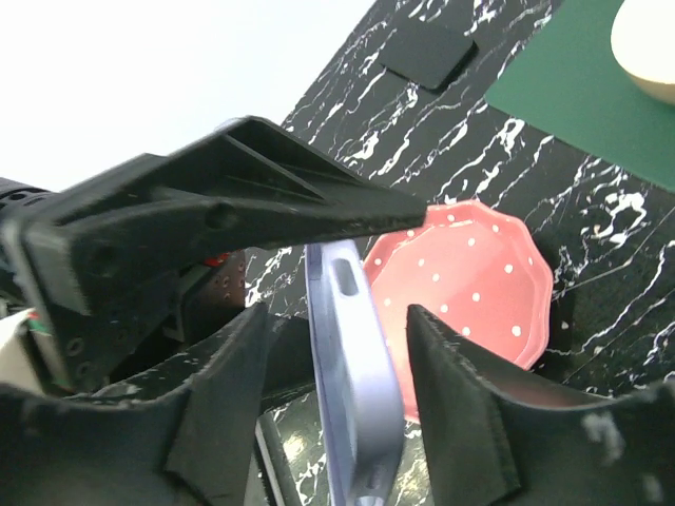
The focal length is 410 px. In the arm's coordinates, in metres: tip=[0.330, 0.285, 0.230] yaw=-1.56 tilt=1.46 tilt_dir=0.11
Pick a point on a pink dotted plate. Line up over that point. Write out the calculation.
Pink dotted plate: at (471, 264)
Spot straight below the gripper: (336, 311)
Error right in the picture ≈ -0.021 m (measured in the arm's xy plane; from this camera angle, the point appears right of the landing spot)
Error up in the picture ≈ 0.120 m
Picture right, in the arm's axes = (cos(yaw), sin(yaw)) = (cos(-1.56), sin(-1.56)) = (0.011, -1.000)
Picture up, in the arm's axes = (-sin(yaw), cos(yaw)) = (1.000, 0.011)
Move = error right · picture right + error up · picture up = -0.021 · (0.011, -1.000) + 0.120 · (1.000, 0.011) = (0.120, 0.022) m
Goal = tip + move = (0.330, 0.285) + (0.120, 0.022) = (0.450, 0.307) m
Distance to move = √(0.120² + 0.022²) = 0.122 m
Lined up before moving (within 0.02 m)? 0.122 ≥ 0.02, so no
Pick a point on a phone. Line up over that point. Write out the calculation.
Phone: at (357, 384)
Spot straight below the gripper: (336, 311)
Error right in the picture ≈ 0.029 m
Error up in the picture ≈ -0.036 m
Picture right, in the arm's axes = (cos(yaw), sin(yaw)) = (cos(-1.56), sin(-1.56)) = (0.011, -1.000)
Picture up, in the arm's axes = (-sin(yaw), cos(yaw)) = (1.000, 0.011)
Move = error right · picture right + error up · picture up = 0.029 · (0.011, -1.000) + (-0.036) · (1.000, 0.011) = (-0.036, -0.029) m
Goal = tip + move = (0.330, 0.285) + (-0.036, -0.029) = (0.294, 0.256) m
Distance to move = √((-0.036)² + (-0.029)²) = 0.046 m
Lined up before moving (within 0.02 m)? 0.046 ≥ 0.02, so no
